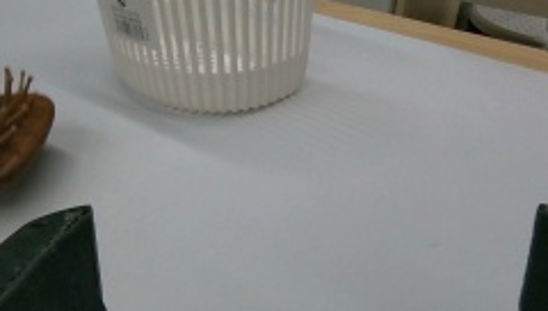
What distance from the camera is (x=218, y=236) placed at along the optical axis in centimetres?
23.2

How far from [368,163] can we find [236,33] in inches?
4.22

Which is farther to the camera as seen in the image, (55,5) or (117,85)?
(55,5)

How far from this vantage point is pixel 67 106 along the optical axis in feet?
1.10

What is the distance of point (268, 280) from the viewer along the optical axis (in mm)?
210

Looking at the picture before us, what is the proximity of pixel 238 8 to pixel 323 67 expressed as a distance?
11.5cm

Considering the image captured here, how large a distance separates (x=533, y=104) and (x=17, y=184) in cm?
32.5

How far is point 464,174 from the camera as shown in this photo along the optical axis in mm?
273

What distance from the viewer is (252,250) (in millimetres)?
225

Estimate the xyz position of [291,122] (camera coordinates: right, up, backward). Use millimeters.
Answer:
(11, 20, -319)

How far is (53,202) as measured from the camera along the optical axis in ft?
0.83

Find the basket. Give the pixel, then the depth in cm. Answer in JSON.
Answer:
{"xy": [202, 14], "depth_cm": 28.2}

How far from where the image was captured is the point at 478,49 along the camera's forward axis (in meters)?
0.46

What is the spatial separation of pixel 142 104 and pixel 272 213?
14.2 centimetres

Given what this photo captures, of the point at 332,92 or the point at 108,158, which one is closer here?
the point at 108,158

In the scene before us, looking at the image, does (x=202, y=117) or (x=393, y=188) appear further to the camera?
(x=202, y=117)

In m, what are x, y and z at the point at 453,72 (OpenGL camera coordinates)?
(0.134, 0.062, -0.378)

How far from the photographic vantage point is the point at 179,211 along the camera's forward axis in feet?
0.81
